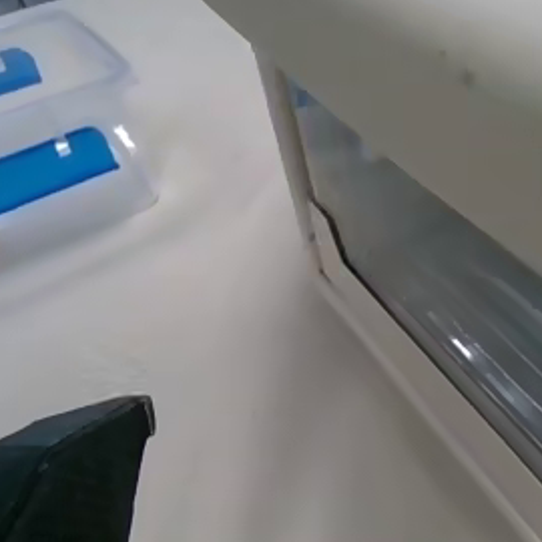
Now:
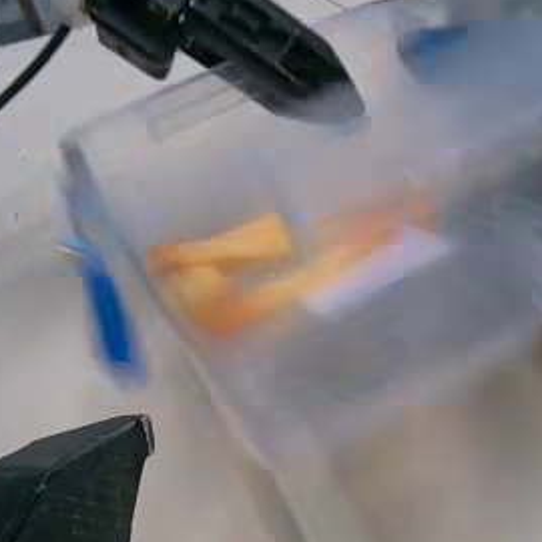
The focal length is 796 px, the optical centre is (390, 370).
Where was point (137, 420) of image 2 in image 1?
on the gripper
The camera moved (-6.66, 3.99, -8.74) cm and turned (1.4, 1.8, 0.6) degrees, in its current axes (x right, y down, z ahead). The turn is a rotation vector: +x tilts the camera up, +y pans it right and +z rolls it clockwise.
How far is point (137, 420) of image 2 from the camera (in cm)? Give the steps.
In image 1: it moves with the camera, so can't triangulate
Depth ≈ 9.7 cm
